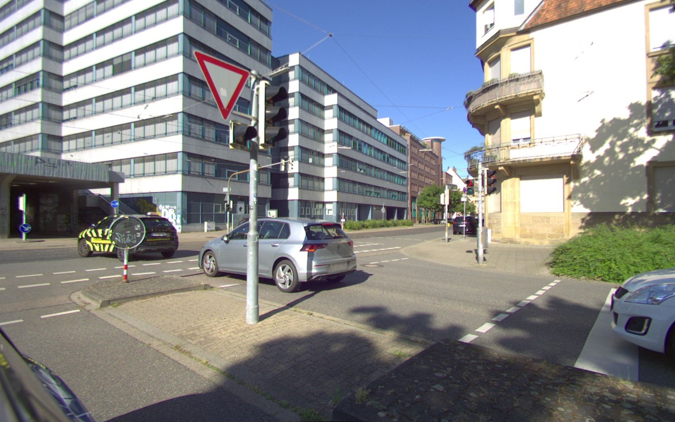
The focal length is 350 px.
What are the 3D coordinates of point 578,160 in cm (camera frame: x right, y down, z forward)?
(1156, -223, 1648)

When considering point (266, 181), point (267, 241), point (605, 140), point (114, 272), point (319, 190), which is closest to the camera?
point (267, 241)

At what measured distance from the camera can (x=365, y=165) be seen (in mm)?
65622

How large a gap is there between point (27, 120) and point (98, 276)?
50.5 m

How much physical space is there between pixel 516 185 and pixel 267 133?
17.6m

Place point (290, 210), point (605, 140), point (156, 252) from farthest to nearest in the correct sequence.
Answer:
point (290, 210) → point (605, 140) → point (156, 252)

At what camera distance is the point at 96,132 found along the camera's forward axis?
41296 millimetres

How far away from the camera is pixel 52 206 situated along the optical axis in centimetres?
4067

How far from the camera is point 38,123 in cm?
4292

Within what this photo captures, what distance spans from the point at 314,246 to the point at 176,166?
3164 cm

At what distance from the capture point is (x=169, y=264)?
11.1m

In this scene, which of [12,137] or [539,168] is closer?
[539,168]

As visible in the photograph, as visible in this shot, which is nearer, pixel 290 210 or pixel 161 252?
pixel 161 252

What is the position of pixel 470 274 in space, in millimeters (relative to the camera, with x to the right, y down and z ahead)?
(3870, 1760, 9784)

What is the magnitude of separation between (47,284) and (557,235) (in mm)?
20009

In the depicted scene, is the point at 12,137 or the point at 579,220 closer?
the point at 579,220

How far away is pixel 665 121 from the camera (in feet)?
59.4

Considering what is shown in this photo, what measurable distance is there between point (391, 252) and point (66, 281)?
1174cm

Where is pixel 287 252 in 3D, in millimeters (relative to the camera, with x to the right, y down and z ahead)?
(-882, 807, 6863)

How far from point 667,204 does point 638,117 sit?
152 inches

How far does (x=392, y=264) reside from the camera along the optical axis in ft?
39.3

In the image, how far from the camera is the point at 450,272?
405 inches

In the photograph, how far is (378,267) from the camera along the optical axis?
435 inches
